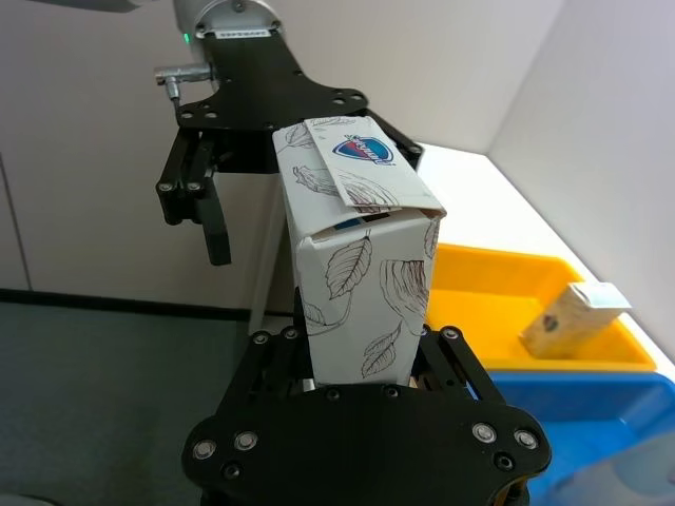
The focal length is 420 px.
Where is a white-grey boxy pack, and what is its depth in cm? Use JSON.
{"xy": [364, 218], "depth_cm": 10.1}
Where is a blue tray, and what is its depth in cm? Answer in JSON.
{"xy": [594, 415], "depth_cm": 43.3}
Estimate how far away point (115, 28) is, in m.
0.757
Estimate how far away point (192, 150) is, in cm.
17.3
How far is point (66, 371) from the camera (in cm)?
105.2
